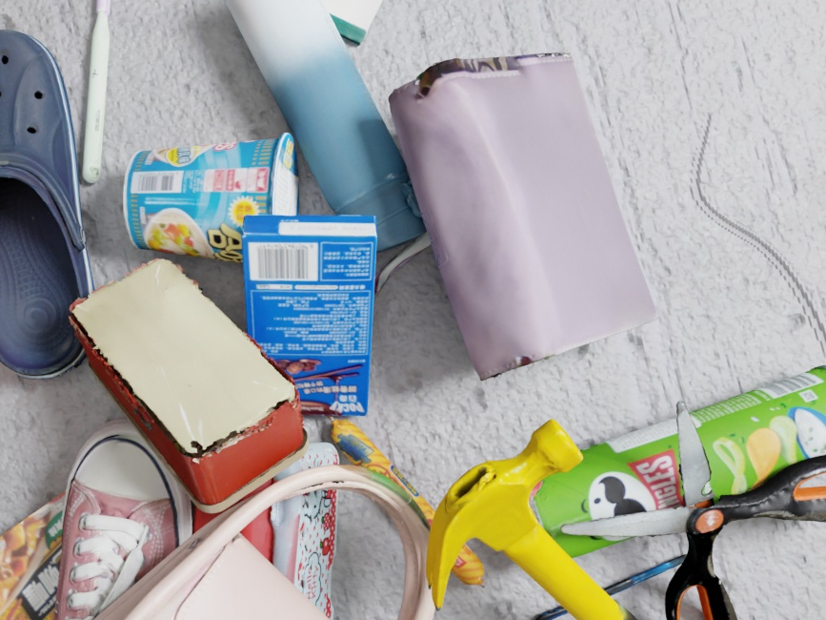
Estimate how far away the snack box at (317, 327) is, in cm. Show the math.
Edge pixels: (309, 214), (309, 414)
Real span ~ 13.5 cm
Apparent span = 414 - 214 = 200 px
Focal length ~ 870 px
Depth = focal length * real span / apparent span = 870 * 13.5 / 200 = 58.7 cm
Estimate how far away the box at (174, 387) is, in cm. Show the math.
Edge pixels: (110, 283), (265, 484)
Real span ~ 16.4 cm
Apparent span = sqrt((265 - 110)**2 + (484 - 283)**2) = 254 px
Depth = focal length * real span / apparent span = 870 * 16.4 / 254 = 56.2 cm
